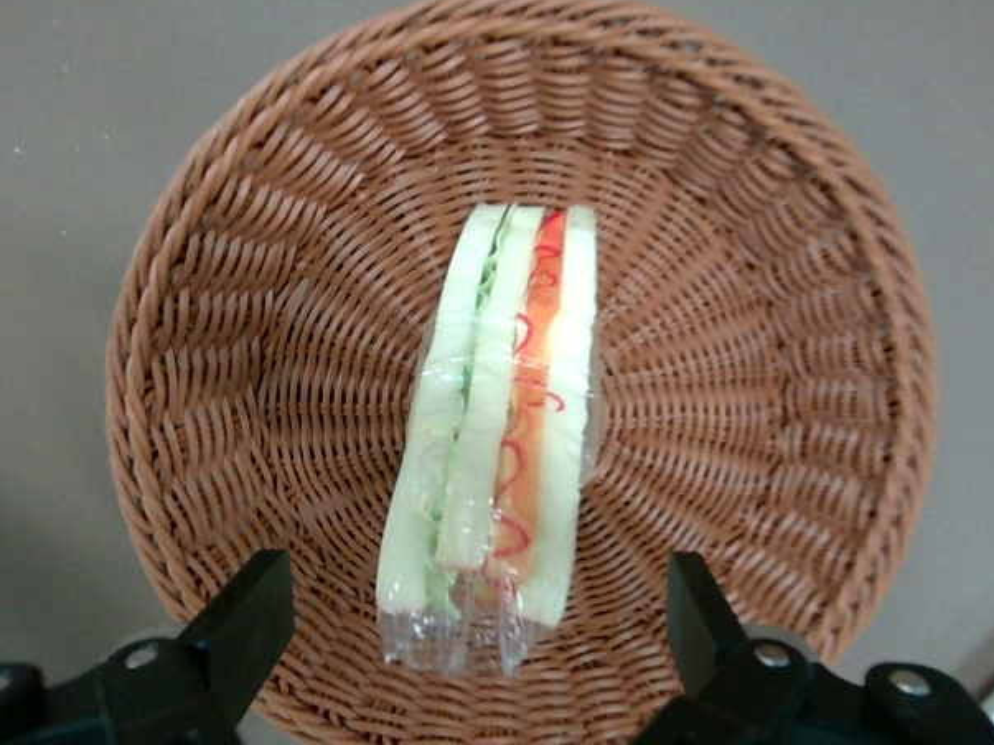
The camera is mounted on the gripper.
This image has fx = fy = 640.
(1) What's the planar correction from the current tool axis to the basket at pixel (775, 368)?
Solution: Right by 4.5 inches and up by 1.2 inches.
(2) What's the planar correction from the current tool axis to the sandwich?
Solution: Right by 0.1 inches and up by 1.2 inches.
(3) Quick one: depth of the sandwich?
Solution: 6.9 inches.
(4) What's the approach distance from the fingertips to the basket?
Solution: 4.3 inches.
